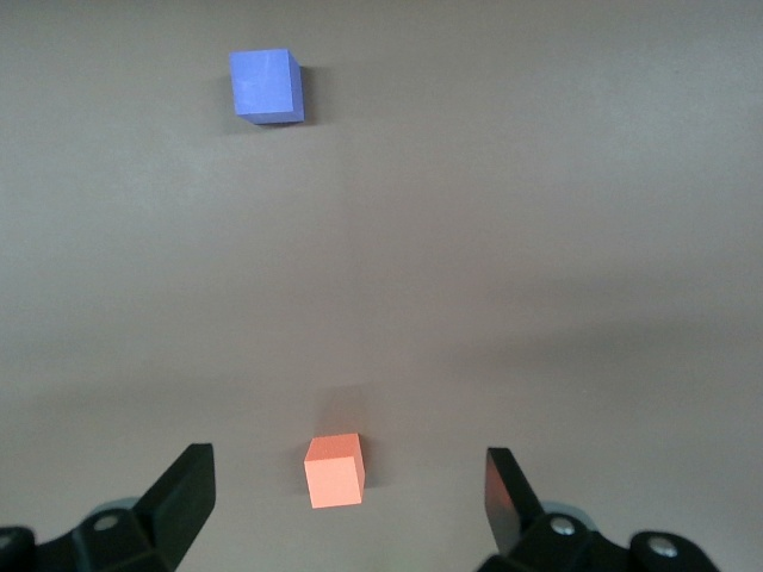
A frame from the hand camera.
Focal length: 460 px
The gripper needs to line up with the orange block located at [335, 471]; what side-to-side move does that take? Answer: It comes to 0.044 meters left.
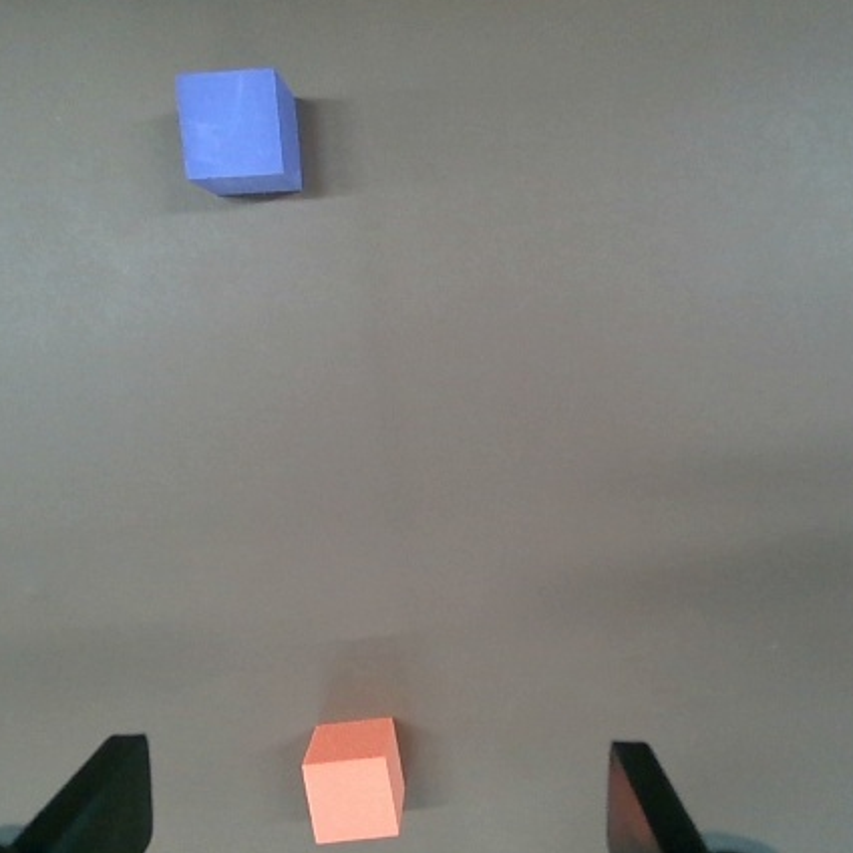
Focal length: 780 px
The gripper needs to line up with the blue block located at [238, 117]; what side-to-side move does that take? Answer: It comes to 0.104 meters left.
